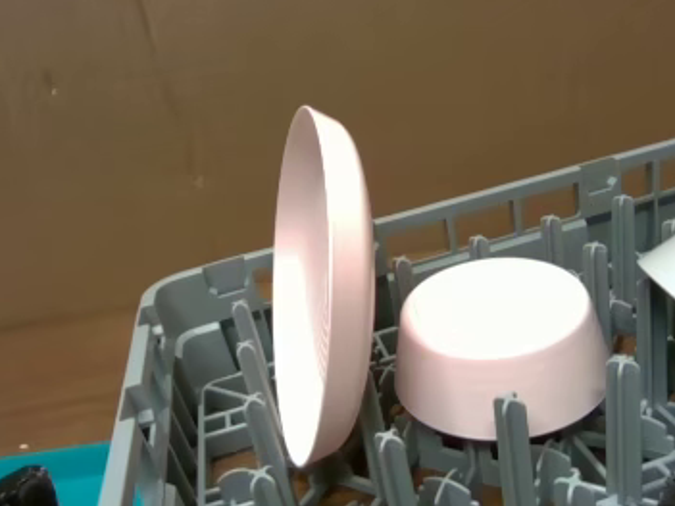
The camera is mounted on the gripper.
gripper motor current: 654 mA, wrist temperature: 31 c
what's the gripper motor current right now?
the gripper motor current is 654 mA.
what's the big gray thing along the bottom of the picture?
it's a gray plastic dish rack with upright prongs.
what is distance of the spot at 0,389 to the camera
Give it in millimeters. Tell me briefly.
The depth of the spot at 0,389 is 552 mm.
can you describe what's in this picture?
a pale pink dish stands on its edge next to an upside-down pale pink bowl in a gray dish rack, with a brown surface behind them and a bit of teal in the bottom left corner.
Where along the depth axis is the spot at 400,281, counting from the camera in millimeters? Answer in a sentence.
Looking through the camera, the spot at 400,281 is about 411 mm away.
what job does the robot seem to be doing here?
it looks like dishes are being loaded into or unloaded from a rack.
I want to know how far the bowl seen at 499,343 is from the spot at 400,281. Give it in millimeters. Answer in a sentence.
Taking depth into account, the bowl seen at 499,343 and the spot at 400,281 are 126 mm apart.
What is the range offset of the spot at 33,447 behind the bowl seen at 499,343 in millimeters? Answer in a sentence.
The depth of the spot at 33,447 exceeds that of the bowl seen at 499,343 by 166 mm.
